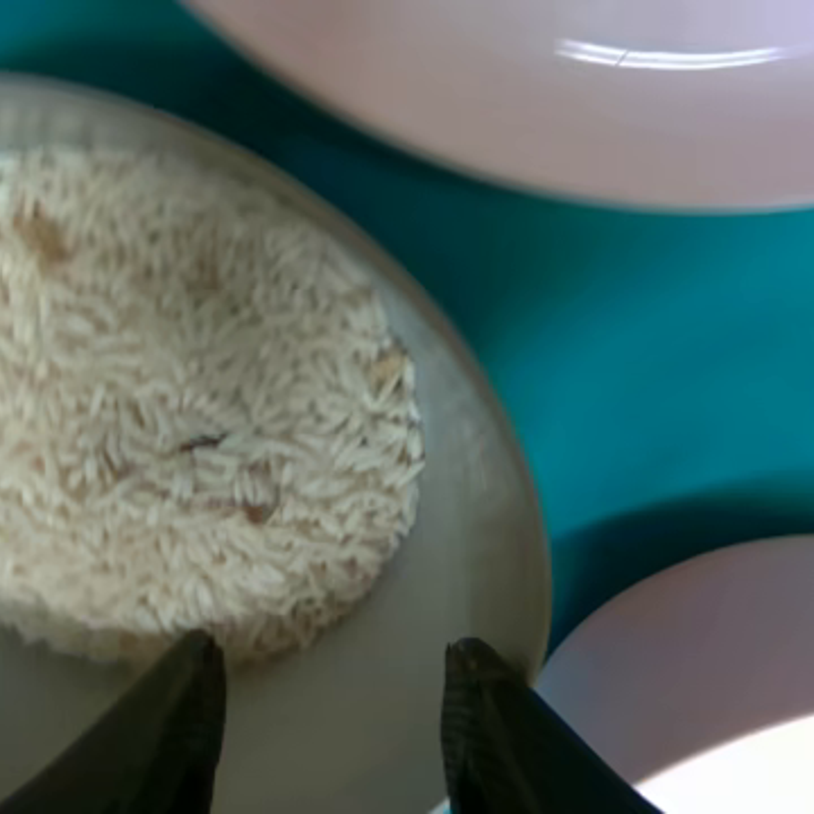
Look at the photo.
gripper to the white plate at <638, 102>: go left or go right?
The answer is right.

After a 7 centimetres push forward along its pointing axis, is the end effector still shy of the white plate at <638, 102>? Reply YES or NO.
NO

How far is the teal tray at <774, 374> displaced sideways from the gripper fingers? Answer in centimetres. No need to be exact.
Something like 7 centimetres right.

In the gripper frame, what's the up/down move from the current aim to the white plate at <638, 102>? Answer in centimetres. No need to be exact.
It's 7 centimetres up.

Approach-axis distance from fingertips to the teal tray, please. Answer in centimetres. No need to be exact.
4 centimetres.

